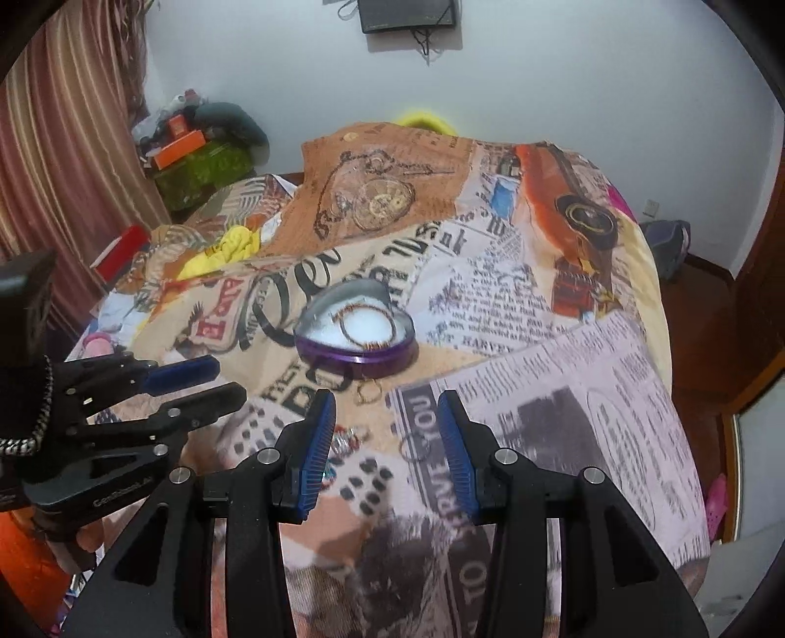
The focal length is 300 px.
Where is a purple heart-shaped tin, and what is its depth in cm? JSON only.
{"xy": [355, 354], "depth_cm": 23.1}
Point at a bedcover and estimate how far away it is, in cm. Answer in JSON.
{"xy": [540, 344], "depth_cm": 25.1}
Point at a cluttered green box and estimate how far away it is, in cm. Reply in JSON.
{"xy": [200, 172], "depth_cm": 119.4}
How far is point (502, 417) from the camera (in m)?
0.205
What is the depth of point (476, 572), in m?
0.118
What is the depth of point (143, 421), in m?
0.107
